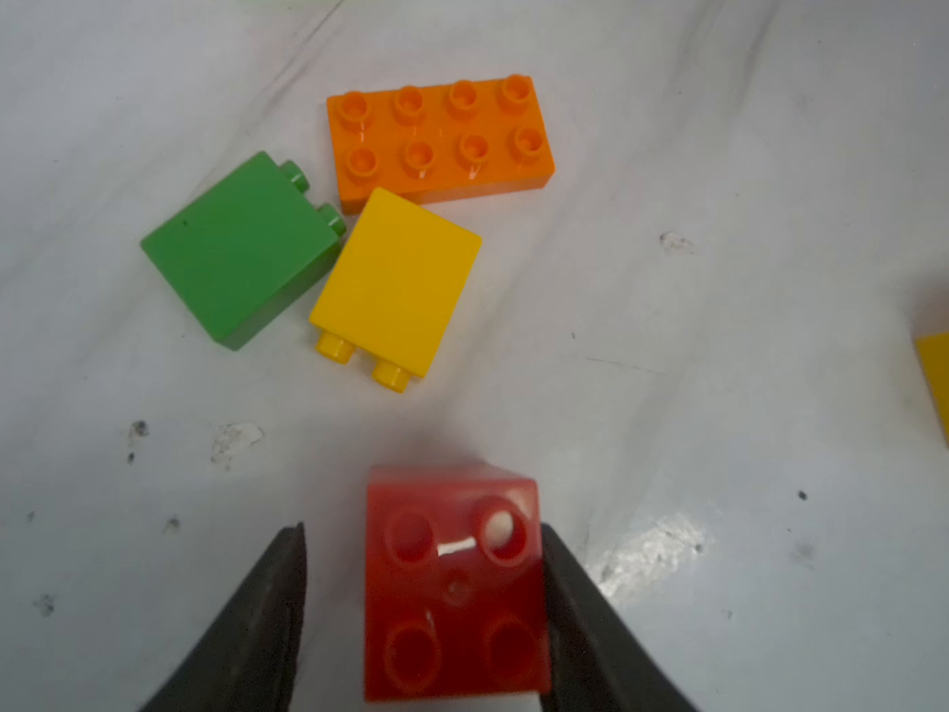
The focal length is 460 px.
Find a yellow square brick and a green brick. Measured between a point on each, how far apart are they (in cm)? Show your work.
Yellow square brick: pixel (397, 282), depth ~ 11.4 cm
Green brick: pixel (241, 251), depth ~ 11.3 cm
Gap across the image ~ 3.9 cm
Depth gap = 11.4 - 11.3 = 0.1 cm
Total distance = sqrt(gap across the image**2 + depth gap**2) = sqrt(3.9**2 + 0.1**2) = 3.9 cm
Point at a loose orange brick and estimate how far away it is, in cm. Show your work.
Pixel: (442, 137)
Edge pixels: (433, 85), (449, 200)
Size in the image = sqrt((449 - 433)**2 + (200 - 85)**2) = 116 px
Actual size ~ 3.3 cm
Depth = focal length * actual size / size in the image = 460 * 3.3 / 116 = 13.1 cm
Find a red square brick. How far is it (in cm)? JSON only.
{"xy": [453, 588], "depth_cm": 7.9}
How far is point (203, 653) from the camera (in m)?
0.063
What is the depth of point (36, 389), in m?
0.116
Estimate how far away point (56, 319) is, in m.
0.120
